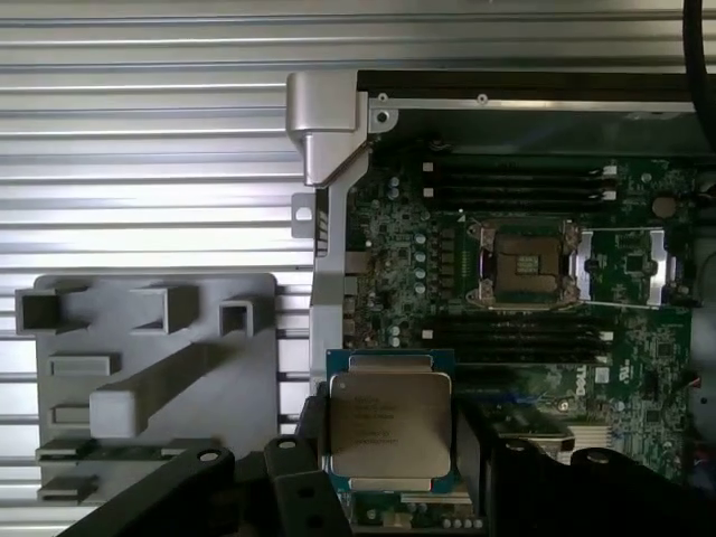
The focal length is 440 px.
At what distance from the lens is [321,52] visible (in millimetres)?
393

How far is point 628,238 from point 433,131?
8.13 inches

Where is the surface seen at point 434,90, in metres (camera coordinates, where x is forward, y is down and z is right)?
(0.222, -0.093, 0.039)

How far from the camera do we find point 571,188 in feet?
1.210

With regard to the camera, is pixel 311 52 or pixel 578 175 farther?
pixel 311 52

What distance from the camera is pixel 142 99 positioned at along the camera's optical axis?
1.279 ft

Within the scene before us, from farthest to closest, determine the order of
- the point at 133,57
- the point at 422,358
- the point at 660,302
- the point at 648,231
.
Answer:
the point at 133,57 → the point at 648,231 → the point at 660,302 → the point at 422,358

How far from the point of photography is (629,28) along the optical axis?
387 millimetres

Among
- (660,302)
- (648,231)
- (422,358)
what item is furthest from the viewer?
(648,231)

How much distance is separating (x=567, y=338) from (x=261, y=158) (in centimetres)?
30.7

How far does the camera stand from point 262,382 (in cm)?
39.4

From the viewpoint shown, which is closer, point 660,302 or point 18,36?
point 660,302

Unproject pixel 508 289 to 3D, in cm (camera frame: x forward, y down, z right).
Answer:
(37.3, 1.3, 12.8)

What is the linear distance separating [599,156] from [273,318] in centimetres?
31.1

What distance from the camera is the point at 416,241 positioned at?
368mm

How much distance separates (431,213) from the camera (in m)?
0.374

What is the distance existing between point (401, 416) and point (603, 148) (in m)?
0.314

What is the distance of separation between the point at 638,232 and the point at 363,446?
1.132 ft

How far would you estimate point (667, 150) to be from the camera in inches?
13.49

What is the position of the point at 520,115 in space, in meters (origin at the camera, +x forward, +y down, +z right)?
(0.240, -0.086, 0.089)

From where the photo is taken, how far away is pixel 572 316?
14.77 inches

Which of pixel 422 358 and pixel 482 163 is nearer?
pixel 422 358
